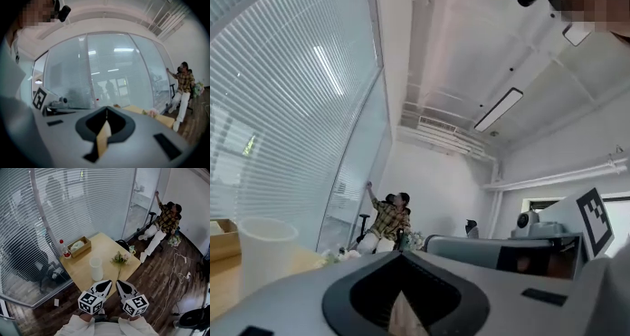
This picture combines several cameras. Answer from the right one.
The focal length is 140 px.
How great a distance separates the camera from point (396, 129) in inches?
134.84

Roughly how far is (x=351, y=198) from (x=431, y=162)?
2546 millimetres

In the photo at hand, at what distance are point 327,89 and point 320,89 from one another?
0.07 meters

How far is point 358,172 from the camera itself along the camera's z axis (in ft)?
5.02

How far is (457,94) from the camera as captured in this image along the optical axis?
2.74 meters

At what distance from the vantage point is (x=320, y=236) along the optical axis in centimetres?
85.9

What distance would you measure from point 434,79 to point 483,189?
3.02 metres

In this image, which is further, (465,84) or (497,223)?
(497,223)

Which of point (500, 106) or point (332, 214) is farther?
point (500, 106)

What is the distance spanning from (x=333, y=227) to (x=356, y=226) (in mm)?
824

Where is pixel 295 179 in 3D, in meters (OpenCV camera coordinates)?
(-0.665, 0.044, 0.555)

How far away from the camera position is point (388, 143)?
9.661 feet

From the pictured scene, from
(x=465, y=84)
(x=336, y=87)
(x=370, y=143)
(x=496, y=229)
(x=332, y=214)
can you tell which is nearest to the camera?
(x=336, y=87)

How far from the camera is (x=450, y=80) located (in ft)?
8.10

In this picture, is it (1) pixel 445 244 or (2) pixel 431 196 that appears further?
(2) pixel 431 196

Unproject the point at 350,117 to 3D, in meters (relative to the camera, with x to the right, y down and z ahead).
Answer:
(-0.567, -0.444, 1.041)

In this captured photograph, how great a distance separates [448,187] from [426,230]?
4.079 feet

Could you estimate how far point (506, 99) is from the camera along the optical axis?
1835 millimetres

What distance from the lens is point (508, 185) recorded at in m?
2.88

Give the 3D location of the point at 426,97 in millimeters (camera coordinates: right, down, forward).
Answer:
(160, -1606, 3005)

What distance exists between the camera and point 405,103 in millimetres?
3224

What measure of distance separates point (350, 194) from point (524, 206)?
3439 millimetres

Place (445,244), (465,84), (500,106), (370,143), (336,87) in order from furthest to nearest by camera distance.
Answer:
(465,84) > (500,106) > (370,143) > (336,87) > (445,244)
